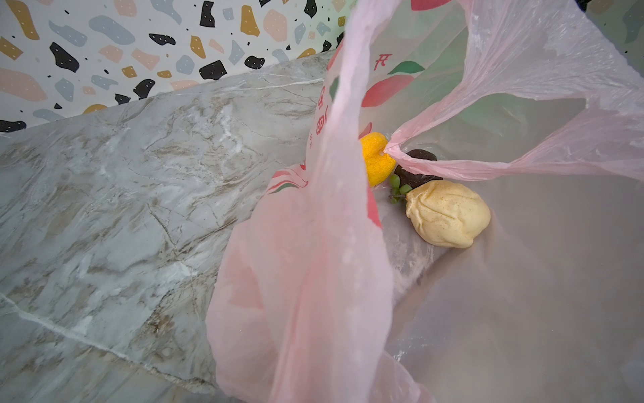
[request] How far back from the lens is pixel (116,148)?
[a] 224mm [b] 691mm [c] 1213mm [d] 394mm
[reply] d
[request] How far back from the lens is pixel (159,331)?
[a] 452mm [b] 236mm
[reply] b
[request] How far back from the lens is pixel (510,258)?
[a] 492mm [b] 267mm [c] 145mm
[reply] b
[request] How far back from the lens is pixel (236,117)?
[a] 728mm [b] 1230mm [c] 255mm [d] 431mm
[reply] d
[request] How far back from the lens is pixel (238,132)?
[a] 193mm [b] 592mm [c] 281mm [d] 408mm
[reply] d
